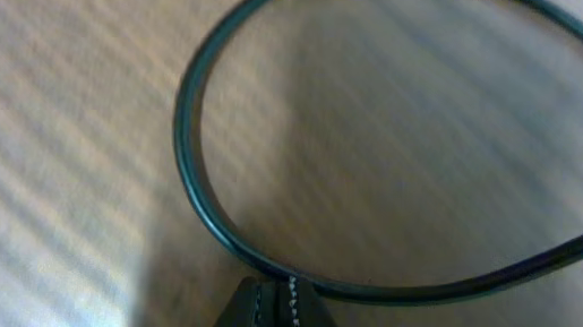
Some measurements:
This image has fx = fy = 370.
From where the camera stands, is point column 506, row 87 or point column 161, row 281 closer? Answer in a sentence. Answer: In this photo, of point column 506, row 87 and point column 161, row 281, the one closer to the camera is point column 161, row 281.
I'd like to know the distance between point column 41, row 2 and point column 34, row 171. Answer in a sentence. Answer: distance from point column 41, row 2 to point column 34, row 171 is roughly 5.4 cm
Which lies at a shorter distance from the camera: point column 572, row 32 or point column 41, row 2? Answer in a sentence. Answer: Of point column 572, row 32 and point column 41, row 2, nearest the camera position is point column 41, row 2.
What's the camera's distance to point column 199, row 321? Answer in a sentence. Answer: The distance from the camera to point column 199, row 321 is 9.7 cm.
